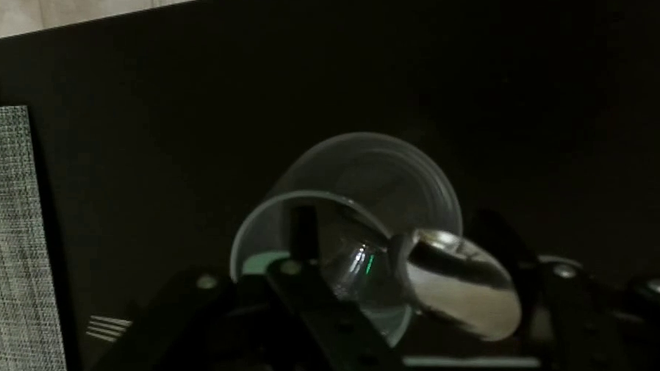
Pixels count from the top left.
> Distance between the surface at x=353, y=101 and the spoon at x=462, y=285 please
6.0 inches
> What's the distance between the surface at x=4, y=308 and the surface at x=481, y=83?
14.5 inches
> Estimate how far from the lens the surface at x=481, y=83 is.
10.5 inches
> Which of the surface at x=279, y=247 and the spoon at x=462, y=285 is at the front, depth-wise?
the spoon at x=462, y=285
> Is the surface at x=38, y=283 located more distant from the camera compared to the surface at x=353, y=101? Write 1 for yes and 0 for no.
1
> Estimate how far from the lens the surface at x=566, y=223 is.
10.7 inches
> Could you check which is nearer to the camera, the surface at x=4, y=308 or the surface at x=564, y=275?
the surface at x=564, y=275
